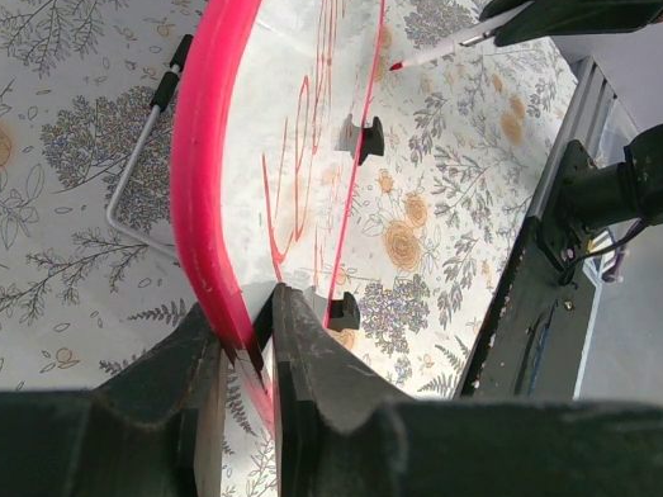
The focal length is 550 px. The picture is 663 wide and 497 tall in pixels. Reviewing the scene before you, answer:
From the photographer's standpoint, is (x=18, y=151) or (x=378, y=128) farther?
(x=378, y=128)

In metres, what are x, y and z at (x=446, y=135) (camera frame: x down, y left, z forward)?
(-0.110, -0.109, 0.541)

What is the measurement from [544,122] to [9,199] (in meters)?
0.62

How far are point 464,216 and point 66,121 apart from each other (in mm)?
360

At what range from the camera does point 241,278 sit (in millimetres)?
109

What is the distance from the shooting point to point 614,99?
0.86 metres

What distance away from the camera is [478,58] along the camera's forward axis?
623 mm

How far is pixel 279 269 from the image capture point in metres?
0.14

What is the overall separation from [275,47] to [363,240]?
0.31 metres

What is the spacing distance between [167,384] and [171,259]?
0.804 ft

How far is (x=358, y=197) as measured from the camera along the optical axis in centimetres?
43.3

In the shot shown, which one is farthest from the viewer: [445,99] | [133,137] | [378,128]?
[445,99]

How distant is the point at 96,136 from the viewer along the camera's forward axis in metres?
0.30

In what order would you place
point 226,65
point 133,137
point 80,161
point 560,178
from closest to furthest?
point 226,65 < point 80,161 < point 133,137 < point 560,178

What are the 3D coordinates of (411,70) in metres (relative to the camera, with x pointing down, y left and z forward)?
(-0.170, -0.075, 0.528)

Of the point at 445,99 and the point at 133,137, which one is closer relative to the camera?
the point at 133,137

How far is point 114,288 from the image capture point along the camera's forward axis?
28.5cm

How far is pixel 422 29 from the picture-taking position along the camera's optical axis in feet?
1.85

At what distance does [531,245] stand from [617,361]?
175mm

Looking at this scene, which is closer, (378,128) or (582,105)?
(378,128)

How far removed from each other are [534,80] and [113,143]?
0.57 metres

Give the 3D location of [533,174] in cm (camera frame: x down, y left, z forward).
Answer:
(-8.3, -22.1, 63.3)

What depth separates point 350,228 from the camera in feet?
1.37
